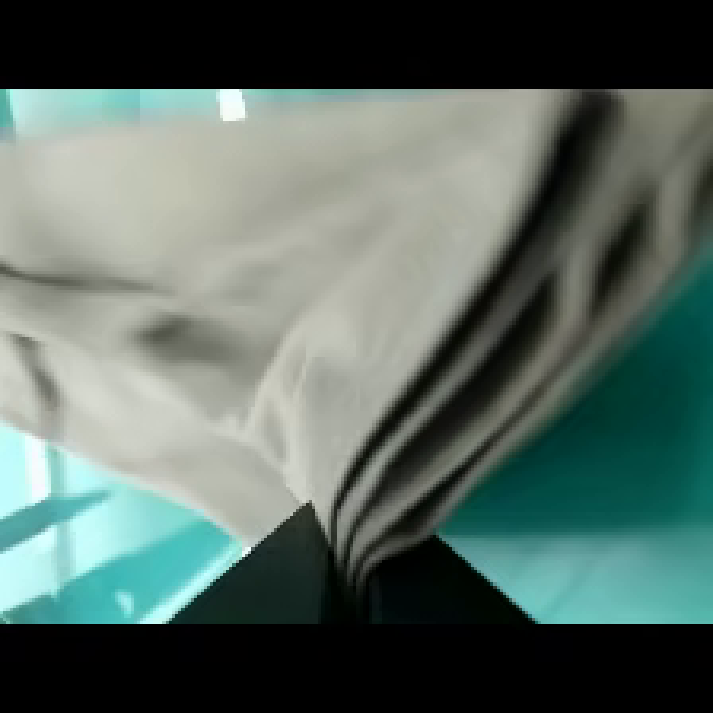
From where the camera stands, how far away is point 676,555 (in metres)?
0.17

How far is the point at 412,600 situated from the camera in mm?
113

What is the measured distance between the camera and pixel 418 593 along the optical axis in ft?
0.37

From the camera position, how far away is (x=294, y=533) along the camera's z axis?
5.36 inches

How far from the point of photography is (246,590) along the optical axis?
4.45 inches

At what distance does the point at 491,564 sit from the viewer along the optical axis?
0.647ft
